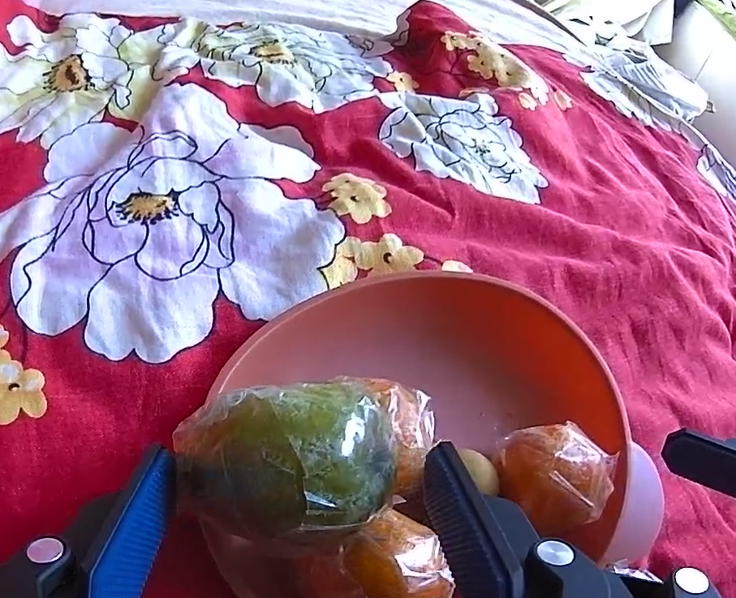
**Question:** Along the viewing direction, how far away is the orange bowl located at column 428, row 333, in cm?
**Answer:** 18.5 cm

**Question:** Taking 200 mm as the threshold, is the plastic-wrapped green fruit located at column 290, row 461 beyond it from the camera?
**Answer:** nope

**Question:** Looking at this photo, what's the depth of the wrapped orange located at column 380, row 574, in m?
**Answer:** 0.111 m

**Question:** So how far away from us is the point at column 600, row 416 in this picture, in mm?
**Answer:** 175 mm

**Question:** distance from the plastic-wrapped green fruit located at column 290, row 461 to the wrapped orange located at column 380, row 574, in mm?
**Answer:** 43 mm

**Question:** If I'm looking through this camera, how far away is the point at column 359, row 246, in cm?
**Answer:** 20.2 cm

